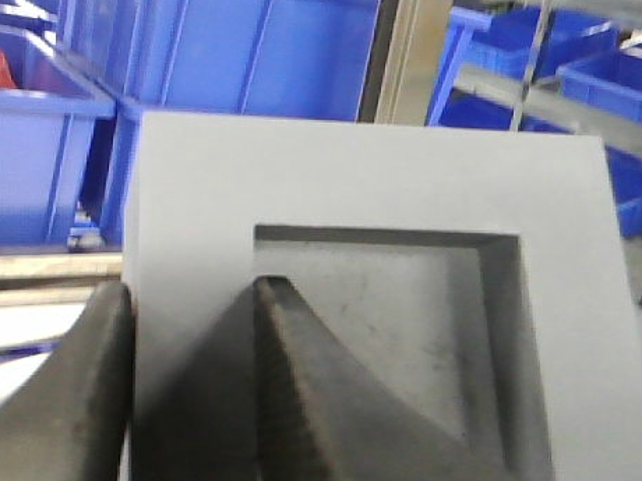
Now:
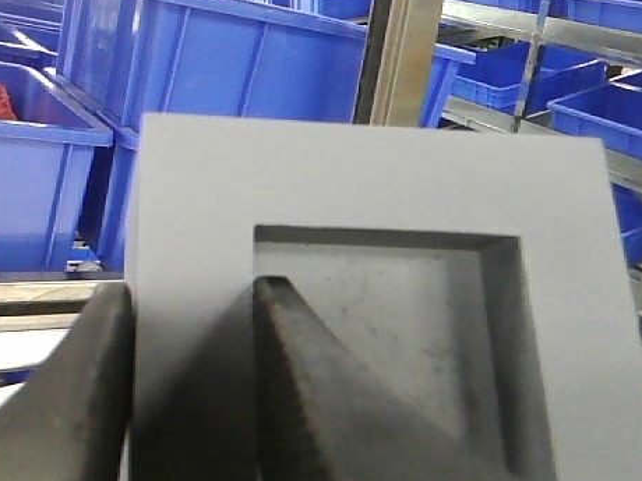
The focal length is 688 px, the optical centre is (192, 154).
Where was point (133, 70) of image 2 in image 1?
[135, 37]
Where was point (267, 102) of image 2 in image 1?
[274, 71]
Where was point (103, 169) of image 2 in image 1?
[105, 140]
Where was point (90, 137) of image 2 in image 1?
[90, 107]
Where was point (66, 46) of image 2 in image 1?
[66, 12]
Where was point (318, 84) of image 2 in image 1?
[328, 51]
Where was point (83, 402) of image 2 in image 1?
on the gripper
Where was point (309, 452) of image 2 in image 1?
on the gripper
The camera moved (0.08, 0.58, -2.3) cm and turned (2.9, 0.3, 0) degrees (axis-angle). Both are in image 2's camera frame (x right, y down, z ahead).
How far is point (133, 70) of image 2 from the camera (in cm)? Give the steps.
Match in image 1: (135, 37)
Lens distortion: small
Corrected for the turn = (135, 37) rotated by (-2.9, -0.3, 0) degrees = (132, 73)
Shift in y = 73 − 70 = 3 px, too small to triangulate
Depth by eye ≈ 76.3 cm
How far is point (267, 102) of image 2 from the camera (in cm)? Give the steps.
Match in image 1: (274, 71)
Lens distortion: small
Corrected for the turn = (274, 71) rotated by (-2.9, -0.3, 0) degrees = (270, 106)
Shift in y = 106 − 102 = 4 px, too small to triangulate
Depth by eye ≈ 82.1 cm
